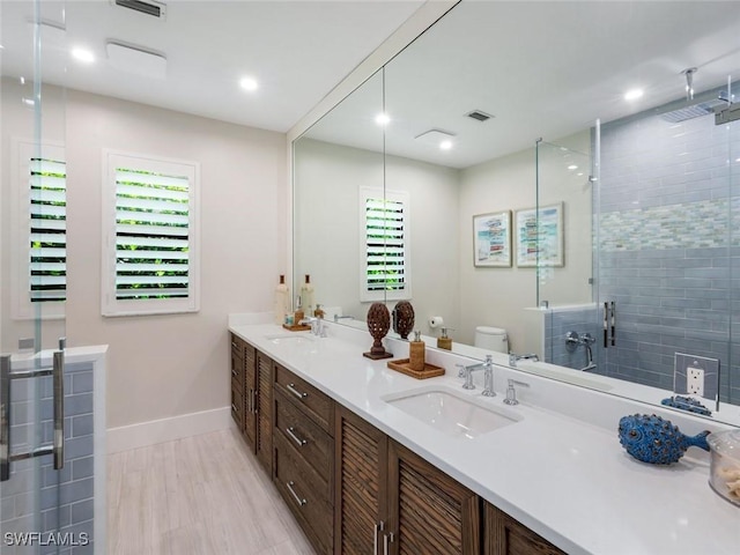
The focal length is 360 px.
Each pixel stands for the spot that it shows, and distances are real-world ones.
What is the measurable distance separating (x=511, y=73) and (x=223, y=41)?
5.39 ft

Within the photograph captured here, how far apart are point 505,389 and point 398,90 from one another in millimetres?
1725

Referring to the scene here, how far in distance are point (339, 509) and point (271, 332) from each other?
1750 millimetres

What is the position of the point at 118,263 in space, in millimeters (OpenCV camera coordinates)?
(-1922, -110, 2775)

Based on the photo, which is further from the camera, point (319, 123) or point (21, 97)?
point (319, 123)

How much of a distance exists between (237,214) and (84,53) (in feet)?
4.73

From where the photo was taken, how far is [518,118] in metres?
1.50

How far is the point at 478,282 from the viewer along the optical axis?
67.0 inches

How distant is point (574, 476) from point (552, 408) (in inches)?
17.8

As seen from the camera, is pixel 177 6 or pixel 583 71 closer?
pixel 583 71

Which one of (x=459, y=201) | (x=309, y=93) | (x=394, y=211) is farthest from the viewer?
(x=309, y=93)

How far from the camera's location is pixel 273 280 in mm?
3467

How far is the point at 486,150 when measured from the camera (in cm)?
164

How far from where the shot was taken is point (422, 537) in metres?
1.02

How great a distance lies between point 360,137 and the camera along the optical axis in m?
2.56

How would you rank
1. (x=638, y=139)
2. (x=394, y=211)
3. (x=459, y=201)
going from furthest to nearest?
(x=394, y=211) > (x=459, y=201) > (x=638, y=139)

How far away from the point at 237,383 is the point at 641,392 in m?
2.75

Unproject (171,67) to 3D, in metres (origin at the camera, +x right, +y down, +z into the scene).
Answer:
(-1.30, -1.37, 2.38)

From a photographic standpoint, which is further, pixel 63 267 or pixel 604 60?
pixel 63 267

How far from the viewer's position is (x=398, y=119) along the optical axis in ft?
7.15

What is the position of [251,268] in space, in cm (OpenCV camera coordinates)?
(-109, -8, 335)

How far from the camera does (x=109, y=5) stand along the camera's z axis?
1817mm

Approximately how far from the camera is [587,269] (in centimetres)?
128
